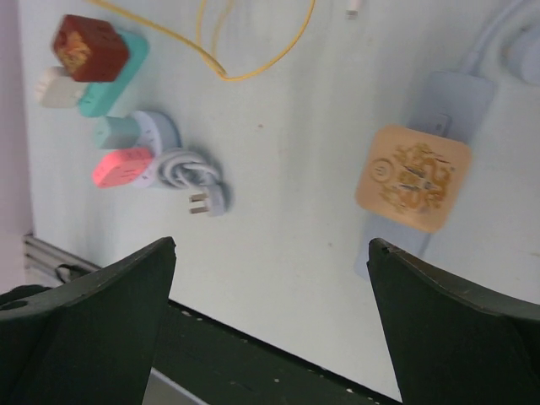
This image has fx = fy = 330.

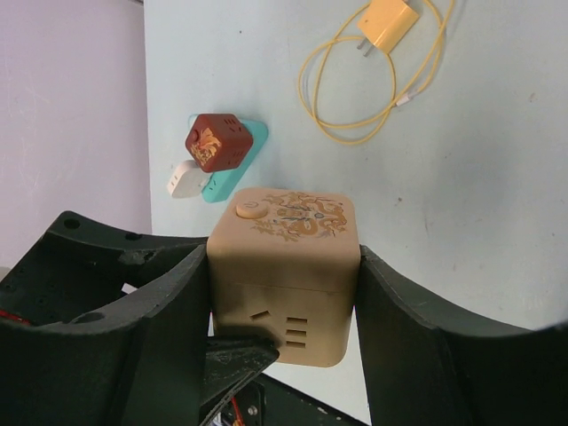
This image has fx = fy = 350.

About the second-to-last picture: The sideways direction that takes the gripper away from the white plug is right.
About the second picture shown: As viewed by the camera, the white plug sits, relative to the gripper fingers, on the left.
